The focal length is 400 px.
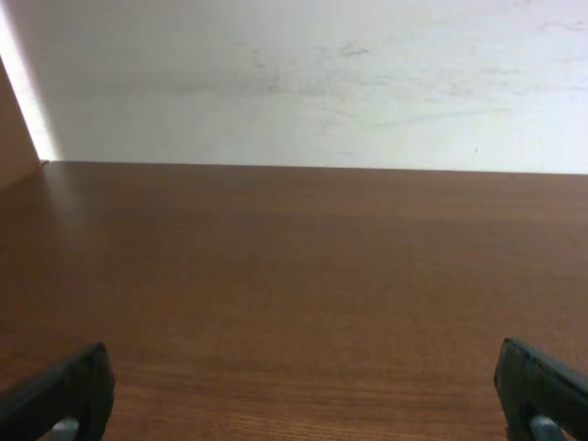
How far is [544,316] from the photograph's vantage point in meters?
0.33

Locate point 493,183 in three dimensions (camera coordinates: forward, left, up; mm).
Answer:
(557, -285, 53)

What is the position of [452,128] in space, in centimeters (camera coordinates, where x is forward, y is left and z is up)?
(56.9, -23.1, 13.4)

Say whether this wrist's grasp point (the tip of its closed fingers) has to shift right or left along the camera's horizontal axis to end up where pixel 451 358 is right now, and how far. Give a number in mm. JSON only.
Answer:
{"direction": "right", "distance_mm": 119}

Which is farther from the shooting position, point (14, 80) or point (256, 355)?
point (14, 80)

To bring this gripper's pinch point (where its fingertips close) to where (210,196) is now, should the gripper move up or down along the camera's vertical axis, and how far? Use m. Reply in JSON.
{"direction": "up", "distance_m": 0.067}

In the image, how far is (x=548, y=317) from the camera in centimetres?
33.0

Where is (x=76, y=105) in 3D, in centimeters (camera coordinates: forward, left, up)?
(64.6, 34.8, 18.4)

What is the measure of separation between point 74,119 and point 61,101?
1.25 inches

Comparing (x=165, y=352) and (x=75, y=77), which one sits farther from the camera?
(x=75, y=77)

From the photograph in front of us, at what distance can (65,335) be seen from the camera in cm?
34.2

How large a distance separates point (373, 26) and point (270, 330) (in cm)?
41.6

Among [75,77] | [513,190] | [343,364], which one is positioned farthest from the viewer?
[75,77]

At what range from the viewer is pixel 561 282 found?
1.207 feet

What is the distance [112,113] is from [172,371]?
1.596 ft

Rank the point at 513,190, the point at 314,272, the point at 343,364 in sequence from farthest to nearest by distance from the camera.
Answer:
1. the point at 513,190
2. the point at 314,272
3. the point at 343,364

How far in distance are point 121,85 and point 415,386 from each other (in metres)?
0.59

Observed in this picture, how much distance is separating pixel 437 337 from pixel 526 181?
1.164 ft

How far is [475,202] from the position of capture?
513 mm

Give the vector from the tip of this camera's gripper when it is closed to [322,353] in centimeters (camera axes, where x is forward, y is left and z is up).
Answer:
(21.5, -2.1, -7.0)

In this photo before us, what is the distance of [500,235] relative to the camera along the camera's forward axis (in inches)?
17.39

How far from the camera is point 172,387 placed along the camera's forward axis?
0.29m

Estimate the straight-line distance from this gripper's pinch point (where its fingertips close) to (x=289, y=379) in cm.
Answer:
21.3

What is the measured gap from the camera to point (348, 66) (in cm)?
55.1

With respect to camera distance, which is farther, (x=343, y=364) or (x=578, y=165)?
(x=578, y=165)

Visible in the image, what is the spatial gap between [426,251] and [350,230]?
0.296 ft

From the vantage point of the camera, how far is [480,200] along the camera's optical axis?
516 millimetres
